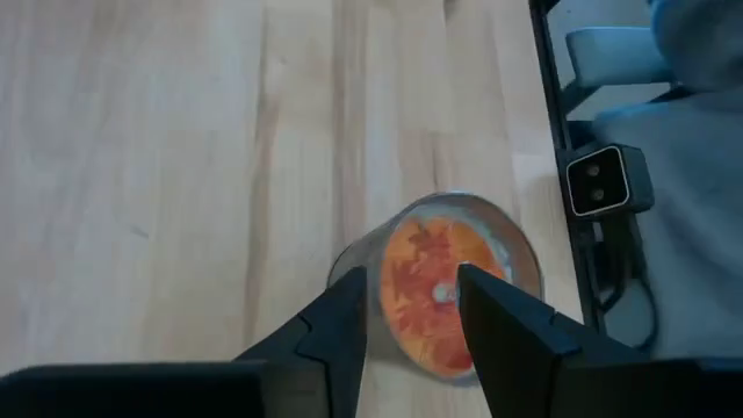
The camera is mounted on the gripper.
Does the orange-labelled candle tin near (447,289) appear on the left or right relative to the tool tip?
[A] right
[B] left
A
how far in front of the tool tip is the orange-labelled candle tin near (447,289), along the approach
[A] 0.6 inches
[B] 2.6 inches
[C] 5.7 inches
[D] 1.2 inches
D
